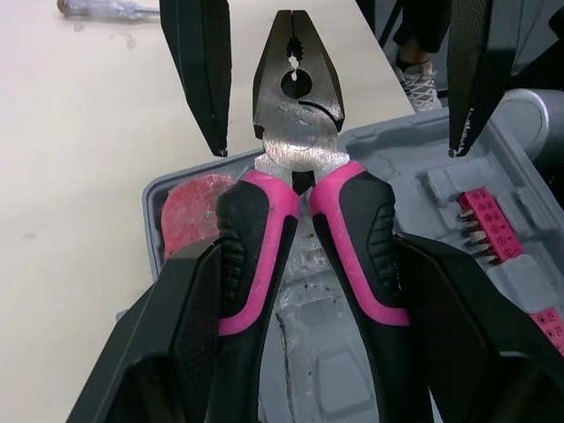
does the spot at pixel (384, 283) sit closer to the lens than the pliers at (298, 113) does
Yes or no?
Yes

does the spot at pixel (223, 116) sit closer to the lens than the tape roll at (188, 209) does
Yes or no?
Yes

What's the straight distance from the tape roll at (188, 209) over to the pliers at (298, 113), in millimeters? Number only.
133

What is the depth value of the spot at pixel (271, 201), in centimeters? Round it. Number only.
10

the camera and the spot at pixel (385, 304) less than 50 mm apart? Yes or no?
No

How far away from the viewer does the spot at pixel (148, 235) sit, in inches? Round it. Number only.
9

